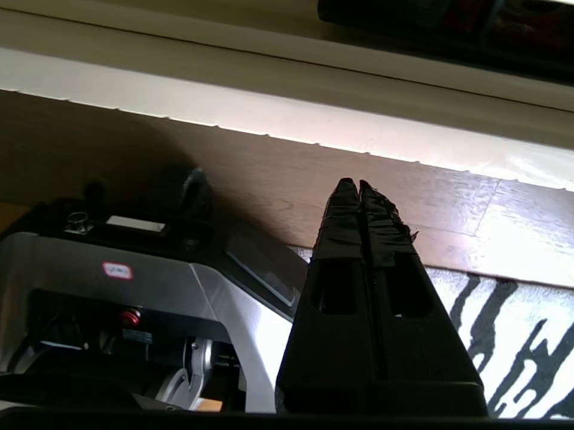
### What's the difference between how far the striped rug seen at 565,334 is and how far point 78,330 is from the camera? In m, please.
0.181 m.

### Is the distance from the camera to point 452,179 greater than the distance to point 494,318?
No.

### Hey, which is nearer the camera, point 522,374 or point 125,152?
Point 125,152.

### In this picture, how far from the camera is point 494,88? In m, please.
0.178 m.

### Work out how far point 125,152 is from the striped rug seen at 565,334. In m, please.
0.891 m.

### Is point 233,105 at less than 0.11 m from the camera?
No.

